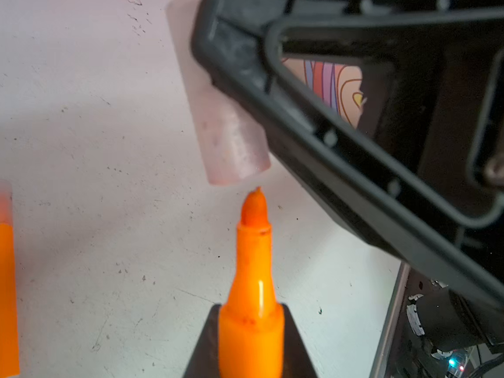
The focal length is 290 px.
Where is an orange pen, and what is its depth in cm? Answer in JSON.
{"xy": [250, 326], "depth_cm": 6.5}
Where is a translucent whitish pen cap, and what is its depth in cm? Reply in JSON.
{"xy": [230, 134], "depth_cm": 6.1}
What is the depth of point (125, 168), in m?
0.30
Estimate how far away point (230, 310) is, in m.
0.07
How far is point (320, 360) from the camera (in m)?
0.28
